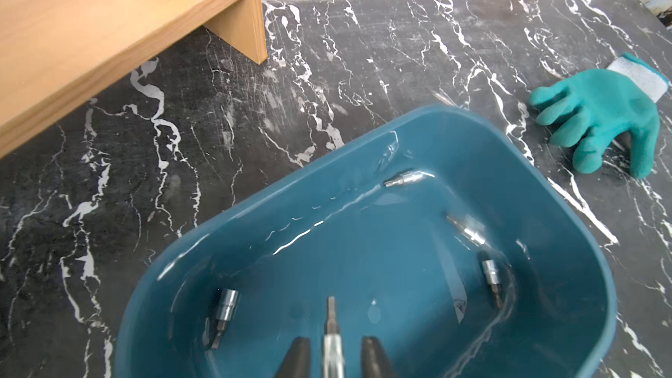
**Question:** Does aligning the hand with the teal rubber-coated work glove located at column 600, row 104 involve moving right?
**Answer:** yes

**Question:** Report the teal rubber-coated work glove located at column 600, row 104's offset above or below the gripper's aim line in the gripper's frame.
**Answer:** up: 5.3 centimetres

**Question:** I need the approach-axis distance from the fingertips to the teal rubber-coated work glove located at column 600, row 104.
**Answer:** 23.5 centimetres

